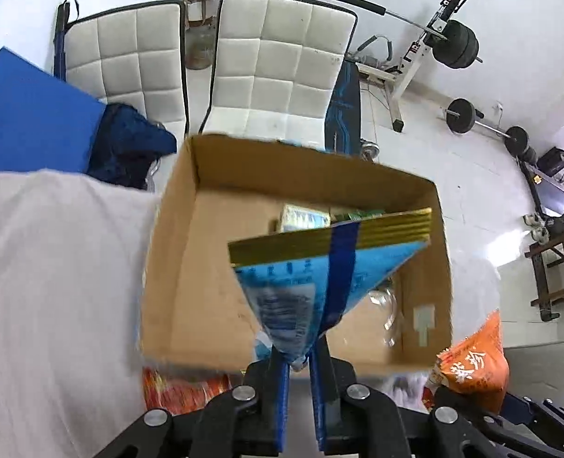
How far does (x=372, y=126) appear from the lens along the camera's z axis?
5.219 ft

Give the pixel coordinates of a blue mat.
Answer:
[24, 113]

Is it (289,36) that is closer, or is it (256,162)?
(256,162)

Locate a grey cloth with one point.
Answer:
[38,281]

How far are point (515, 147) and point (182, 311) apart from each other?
111.18 inches

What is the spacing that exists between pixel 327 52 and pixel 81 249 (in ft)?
2.572

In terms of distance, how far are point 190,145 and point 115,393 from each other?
32.0 cm

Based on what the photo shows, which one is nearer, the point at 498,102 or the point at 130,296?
the point at 130,296

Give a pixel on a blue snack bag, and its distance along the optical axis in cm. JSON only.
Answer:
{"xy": [317, 271], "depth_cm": 5.3}

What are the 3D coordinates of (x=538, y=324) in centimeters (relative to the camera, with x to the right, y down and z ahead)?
(172.9, 58.7, 125.2)

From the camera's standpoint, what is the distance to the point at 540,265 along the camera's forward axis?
1.424m

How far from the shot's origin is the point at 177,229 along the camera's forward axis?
1.068 ft

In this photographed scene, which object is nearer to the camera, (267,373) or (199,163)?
(267,373)

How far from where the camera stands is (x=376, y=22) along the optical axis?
139.9cm

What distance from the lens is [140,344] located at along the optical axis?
212mm

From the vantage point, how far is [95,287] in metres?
0.317

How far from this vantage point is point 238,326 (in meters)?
0.331

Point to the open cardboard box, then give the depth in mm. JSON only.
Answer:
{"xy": [182, 243], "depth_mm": 349}

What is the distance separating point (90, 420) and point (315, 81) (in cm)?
96.8

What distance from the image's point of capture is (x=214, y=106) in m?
0.878

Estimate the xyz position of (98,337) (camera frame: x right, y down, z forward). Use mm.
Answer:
(-239, 131, 292)
